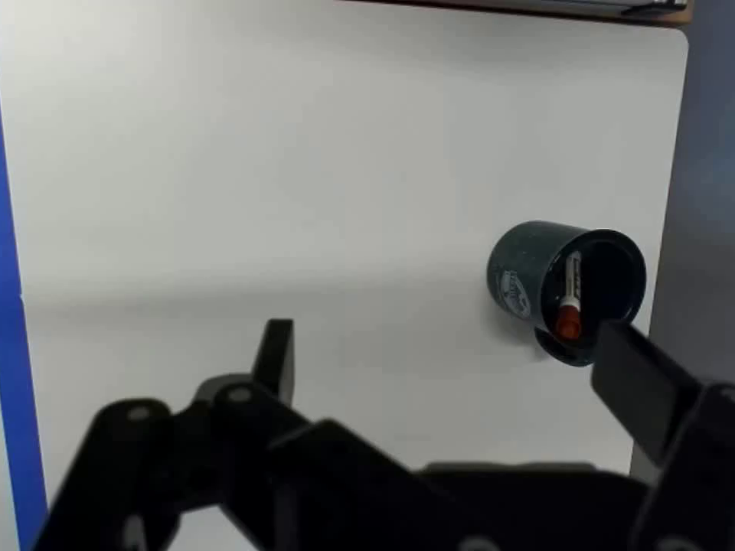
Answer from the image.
[request] How far does point <625, 143> sit from point <118, 336>, in inches? Tell me briefly.
[reply] The direct distance between point <118, 336> and point <625, 143> works out to 19.7 inches.
[request] Depth to point <625, 143>, please. (Unit: inches) Tell me briefly.
[reply] In camera coordinates, point <625, 143> has a depth of 22.2 inches.
[request] Is the gap between the camera and point <118, 336> smaller than 30 inches? Write 1 for yes and 0 for no.
[reply] 1
[request] I'd like to know which is nearer the camera: point <706, 246> or point <661, 189>. Tell me briefly.
[reply] Checking point <706, 246> against point <661, 189>, the one with less depth is point <661, 189>.
[request] Tell me how far into the scene point <352, 197> sits, measured from the camera. (Unit: inches) Tell me briefly.
[reply] Point <352, 197> appears at a camera distance of 18.9 inches.
